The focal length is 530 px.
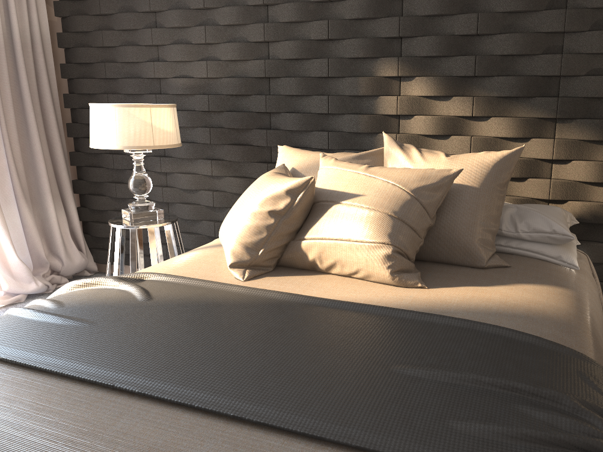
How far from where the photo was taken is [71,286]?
197 centimetres

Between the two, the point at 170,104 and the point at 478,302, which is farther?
the point at 170,104

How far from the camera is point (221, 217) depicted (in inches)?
137

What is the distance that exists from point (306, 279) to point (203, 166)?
1.70 metres

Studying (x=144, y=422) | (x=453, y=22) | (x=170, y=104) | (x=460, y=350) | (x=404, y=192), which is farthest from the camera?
(x=170, y=104)

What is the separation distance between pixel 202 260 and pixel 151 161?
1.60m

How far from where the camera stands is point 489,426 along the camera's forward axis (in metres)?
1.03

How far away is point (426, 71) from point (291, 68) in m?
0.79

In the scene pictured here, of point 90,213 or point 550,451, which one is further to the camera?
point 90,213

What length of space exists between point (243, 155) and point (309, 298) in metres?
1.75

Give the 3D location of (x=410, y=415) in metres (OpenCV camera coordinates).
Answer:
(0.23, 0.39, 1.08)

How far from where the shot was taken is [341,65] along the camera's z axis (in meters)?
2.87

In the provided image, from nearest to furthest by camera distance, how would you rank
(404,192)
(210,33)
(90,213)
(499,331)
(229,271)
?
(499,331), (404,192), (229,271), (210,33), (90,213)

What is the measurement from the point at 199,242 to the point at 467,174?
2.02 metres

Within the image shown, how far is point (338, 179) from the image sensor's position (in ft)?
6.75

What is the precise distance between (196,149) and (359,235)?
1.85 meters

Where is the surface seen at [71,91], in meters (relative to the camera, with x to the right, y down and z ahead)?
(-1.57, -0.93, 3.83)

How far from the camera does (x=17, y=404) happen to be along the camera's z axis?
4.22 feet

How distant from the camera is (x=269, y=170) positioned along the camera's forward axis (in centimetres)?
320

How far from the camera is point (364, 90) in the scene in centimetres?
282

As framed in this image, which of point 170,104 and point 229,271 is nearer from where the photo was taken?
point 229,271

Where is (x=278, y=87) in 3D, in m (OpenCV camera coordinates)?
(-0.13, -0.80, 3.10)

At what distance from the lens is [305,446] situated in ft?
3.44
